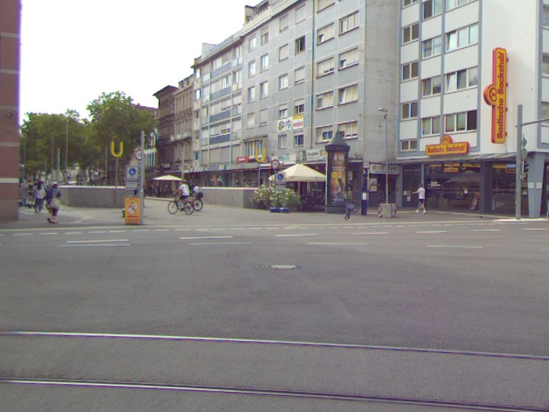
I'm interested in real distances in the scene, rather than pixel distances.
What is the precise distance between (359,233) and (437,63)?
28.4m

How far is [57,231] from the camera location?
1709 centimetres

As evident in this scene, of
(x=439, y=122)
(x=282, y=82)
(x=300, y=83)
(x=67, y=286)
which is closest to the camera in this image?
(x=67, y=286)

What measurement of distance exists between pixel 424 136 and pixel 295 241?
31263mm

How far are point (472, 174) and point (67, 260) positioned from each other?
3940 cm

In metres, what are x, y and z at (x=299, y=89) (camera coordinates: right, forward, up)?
(2.48, 55.14, 10.47)

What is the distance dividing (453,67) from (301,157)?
1677 centimetres

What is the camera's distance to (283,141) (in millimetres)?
58455

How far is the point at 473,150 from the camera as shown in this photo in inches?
1413

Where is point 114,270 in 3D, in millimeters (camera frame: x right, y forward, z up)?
(-2461, 9724, -956)

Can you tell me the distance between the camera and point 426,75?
43716 millimetres

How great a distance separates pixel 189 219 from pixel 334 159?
59.2 feet

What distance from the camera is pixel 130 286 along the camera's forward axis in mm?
8507

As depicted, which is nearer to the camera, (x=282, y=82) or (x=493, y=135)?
(x=493, y=135)

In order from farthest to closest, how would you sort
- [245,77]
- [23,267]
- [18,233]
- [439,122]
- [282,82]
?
[245,77] → [282,82] → [439,122] → [18,233] → [23,267]

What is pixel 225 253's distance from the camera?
11.7 metres

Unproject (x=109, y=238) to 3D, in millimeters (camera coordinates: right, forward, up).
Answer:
(-3885, 14908, -729)

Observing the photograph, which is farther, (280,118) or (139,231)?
(280,118)

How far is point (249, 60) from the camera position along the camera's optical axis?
67.7 meters

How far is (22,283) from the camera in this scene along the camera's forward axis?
8.76 m

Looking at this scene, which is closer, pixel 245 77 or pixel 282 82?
pixel 282 82

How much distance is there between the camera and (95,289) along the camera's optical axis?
830 centimetres

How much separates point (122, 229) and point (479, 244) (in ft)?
33.1
